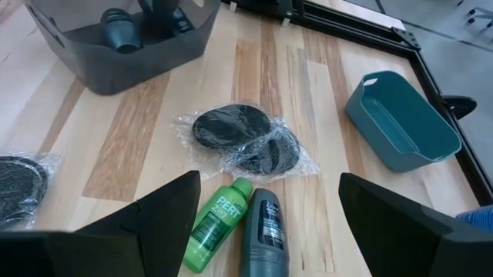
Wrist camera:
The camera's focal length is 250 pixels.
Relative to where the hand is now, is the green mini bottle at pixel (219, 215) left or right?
left
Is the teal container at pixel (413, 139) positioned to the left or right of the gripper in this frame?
right
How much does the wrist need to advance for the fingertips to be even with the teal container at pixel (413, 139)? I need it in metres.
~0.286 m
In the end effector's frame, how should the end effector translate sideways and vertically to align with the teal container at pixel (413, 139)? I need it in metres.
0.262 m right and 0.086 m down
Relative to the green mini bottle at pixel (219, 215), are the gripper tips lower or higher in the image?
higher
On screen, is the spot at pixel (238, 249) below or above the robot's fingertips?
below
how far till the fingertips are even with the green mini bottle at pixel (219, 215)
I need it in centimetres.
~10.3 cm
